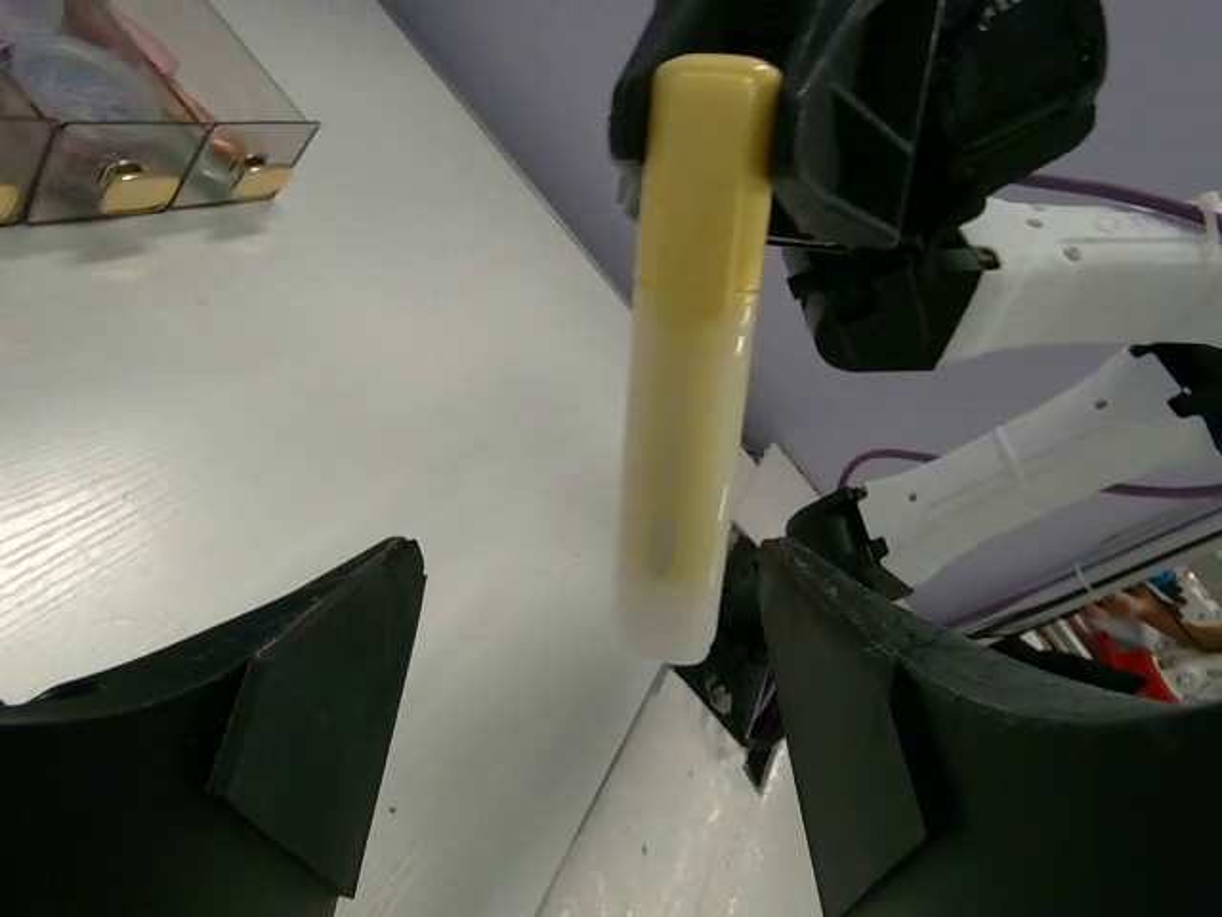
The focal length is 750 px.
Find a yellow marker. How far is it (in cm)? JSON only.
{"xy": [707, 191], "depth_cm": 13.0}
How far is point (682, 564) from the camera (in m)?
0.154
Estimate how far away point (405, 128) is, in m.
0.651
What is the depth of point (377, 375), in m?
0.471
